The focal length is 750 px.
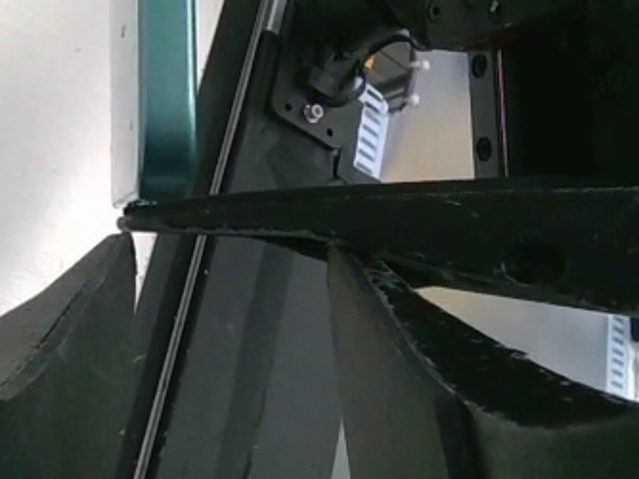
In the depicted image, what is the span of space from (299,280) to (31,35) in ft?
0.757

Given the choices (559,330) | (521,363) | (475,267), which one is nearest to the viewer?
(521,363)

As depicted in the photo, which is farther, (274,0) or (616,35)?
(274,0)

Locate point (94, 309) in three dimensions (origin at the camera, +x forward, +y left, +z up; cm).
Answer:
(10.9, 3.3, -1.0)

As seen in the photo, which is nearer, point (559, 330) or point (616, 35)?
point (616, 35)

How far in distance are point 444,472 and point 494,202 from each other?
0.222 feet

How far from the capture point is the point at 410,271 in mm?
144

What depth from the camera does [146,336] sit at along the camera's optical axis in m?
0.429

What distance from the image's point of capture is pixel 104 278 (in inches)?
4.60

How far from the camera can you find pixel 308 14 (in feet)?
1.735

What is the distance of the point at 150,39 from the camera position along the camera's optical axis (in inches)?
3.82

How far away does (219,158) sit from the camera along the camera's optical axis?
48.1cm

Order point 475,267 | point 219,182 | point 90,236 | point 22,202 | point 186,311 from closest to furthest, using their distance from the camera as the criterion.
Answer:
point 475,267, point 22,202, point 90,236, point 186,311, point 219,182

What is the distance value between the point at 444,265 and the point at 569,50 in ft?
0.232

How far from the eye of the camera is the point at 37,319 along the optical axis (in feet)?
0.321

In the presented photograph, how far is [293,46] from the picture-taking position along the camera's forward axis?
20.65 inches

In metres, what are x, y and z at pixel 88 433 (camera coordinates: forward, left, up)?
(0.106, 0.033, -0.027)

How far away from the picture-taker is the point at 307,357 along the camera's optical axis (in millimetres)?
504

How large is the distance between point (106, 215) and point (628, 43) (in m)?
0.330

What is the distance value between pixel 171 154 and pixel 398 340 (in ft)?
0.126

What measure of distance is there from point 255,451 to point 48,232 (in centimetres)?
18.3

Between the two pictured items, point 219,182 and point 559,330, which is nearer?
point 219,182

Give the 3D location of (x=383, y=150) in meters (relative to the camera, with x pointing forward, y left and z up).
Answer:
(0.592, -0.049, 0.070)
